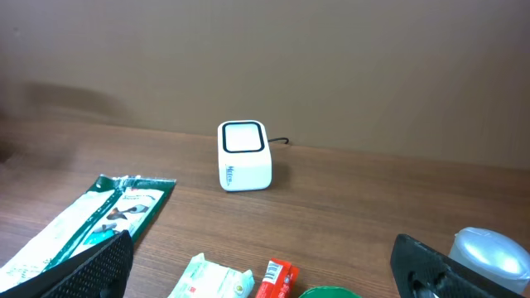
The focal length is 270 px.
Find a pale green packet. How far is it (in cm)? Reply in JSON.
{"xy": [210, 281], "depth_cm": 26.3}
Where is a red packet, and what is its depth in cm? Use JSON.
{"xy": [280, 276], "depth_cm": 26.8}
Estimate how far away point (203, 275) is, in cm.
27.0
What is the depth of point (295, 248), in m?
0.346
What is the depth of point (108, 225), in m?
0.355
